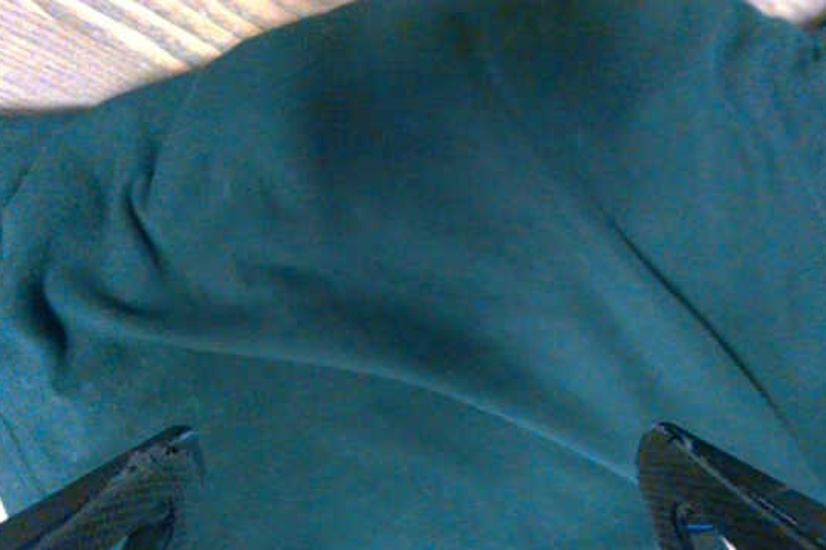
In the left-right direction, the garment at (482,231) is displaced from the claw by 0.031 metres to the right.
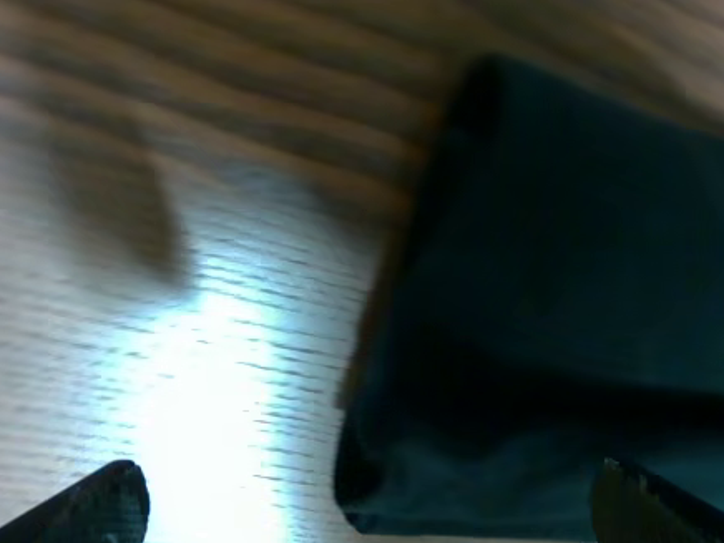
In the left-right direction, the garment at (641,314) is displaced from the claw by 0.079 metres to the right.
